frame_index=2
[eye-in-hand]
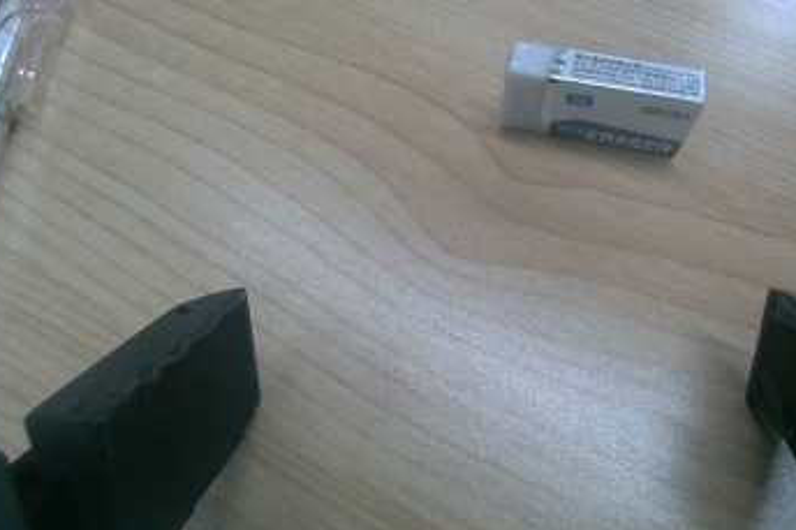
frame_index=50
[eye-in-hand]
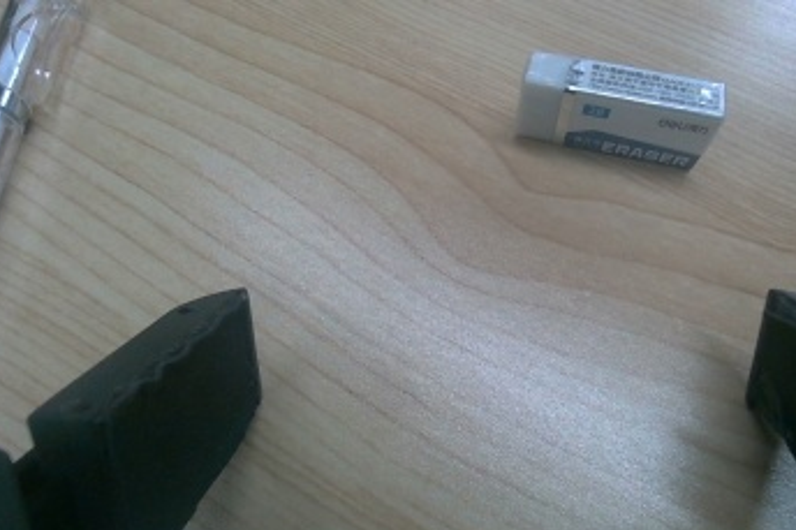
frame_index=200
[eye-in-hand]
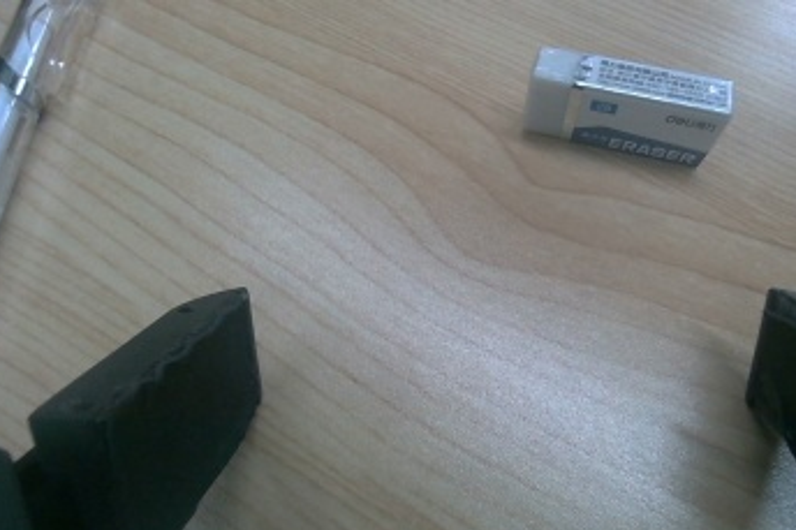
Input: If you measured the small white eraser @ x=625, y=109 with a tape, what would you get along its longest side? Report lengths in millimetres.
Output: Around 43 mm long.
